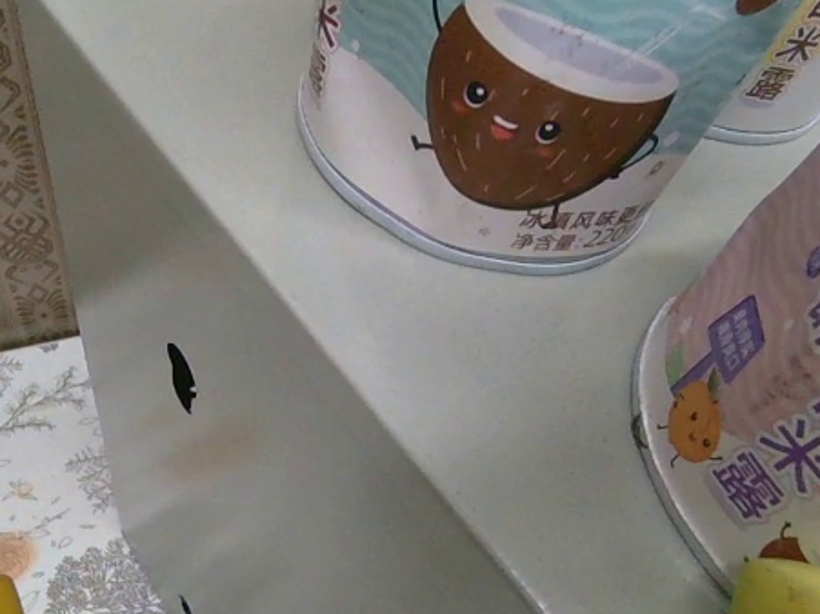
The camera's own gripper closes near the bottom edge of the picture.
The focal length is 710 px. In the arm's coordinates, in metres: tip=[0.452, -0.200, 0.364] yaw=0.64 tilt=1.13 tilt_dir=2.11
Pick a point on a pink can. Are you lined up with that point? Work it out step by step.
Pink can: at (811, 400)
Going straight down, the gripper lands at: (376, 603)
Gap right in the image ≈ 0.045 m
Gap up in the image ≈ 0.013 m
Image right, in the arm's axes = (cos(yaw), sin(yaw)) = (cos(0.64), sin(0.64)) = (0.802, 0.597)
Image up, in the arm's axes = (-sin(yaw), cos(yaw)) = (-0.597, 0.802)
Move = gap right × image right + gap up × image up = 0.045 × (0.802, 0.597) + 0.013 × (-0.597, 0.802) = (0.028, 0.037) m
Goal = tip + move = (0.452, -0.200) + (0.028, 0.037) = (0.480, -0.163) m
Distance to move = √(0.028² + 0.037²) = 0.046 m
Lined up (within 0.02 m)? 0.046 ≥ 0.02, so no
